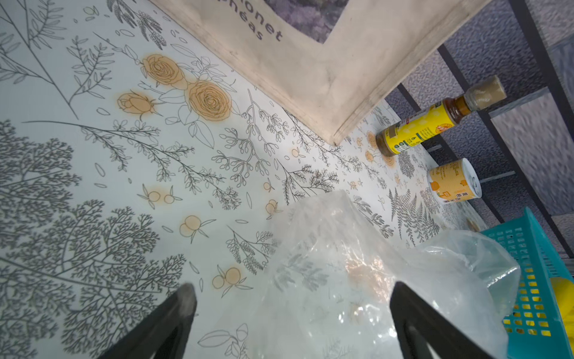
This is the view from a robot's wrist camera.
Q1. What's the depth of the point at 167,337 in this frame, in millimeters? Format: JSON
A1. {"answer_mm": 84}

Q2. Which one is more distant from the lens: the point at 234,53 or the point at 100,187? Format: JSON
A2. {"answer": "point at 234,53"}

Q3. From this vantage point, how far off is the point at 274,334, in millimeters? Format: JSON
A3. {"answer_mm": 156}

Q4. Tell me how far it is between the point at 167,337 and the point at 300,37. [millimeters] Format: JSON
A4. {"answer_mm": 192}

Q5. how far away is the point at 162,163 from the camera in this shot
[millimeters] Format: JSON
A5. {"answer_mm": 147}

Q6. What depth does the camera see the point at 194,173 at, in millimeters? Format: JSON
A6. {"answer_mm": 158}

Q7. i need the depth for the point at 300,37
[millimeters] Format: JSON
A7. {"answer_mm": 159}

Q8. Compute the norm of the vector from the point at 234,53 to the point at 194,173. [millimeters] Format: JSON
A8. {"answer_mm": 125}

